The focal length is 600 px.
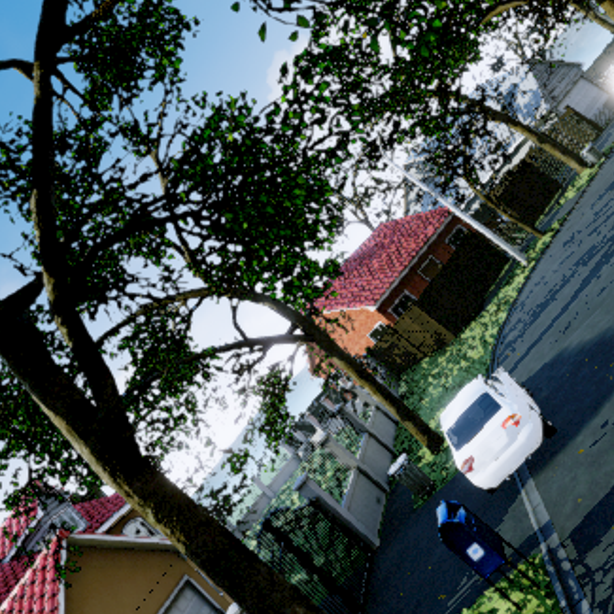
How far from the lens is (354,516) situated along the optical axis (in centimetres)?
1631

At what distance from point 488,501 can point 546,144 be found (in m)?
26.2

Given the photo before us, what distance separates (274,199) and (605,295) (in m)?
10.3

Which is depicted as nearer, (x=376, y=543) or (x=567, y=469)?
(x=567, y=469)

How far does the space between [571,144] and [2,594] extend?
37590 mm

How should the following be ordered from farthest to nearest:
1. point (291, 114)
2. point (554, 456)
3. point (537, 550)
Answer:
point (554, 456) > point (537, 550) > point (291, 114)

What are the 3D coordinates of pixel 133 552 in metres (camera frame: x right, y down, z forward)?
(-4.69, 6.54, 15.57)

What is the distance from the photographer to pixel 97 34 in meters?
14.6

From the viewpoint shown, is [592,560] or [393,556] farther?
[393,556]

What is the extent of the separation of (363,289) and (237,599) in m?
31.6

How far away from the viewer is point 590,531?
344 inches

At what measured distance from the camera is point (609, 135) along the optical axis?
120ft

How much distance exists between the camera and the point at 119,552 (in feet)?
50.0

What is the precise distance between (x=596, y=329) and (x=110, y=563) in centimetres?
1272

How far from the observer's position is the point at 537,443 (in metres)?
11.8

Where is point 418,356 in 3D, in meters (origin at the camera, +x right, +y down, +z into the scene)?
(5.29, 2.46, 31.61)

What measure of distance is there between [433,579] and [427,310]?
742 inches

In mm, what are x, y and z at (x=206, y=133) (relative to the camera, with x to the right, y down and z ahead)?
(-1294, -2174, 7441)

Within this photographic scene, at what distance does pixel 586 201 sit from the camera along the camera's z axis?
2769cm

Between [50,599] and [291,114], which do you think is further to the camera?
[50,599]

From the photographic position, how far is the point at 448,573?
438 inches

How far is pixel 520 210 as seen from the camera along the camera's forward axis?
1360 inches

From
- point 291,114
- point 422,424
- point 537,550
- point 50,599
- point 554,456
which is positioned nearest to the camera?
point 291,114
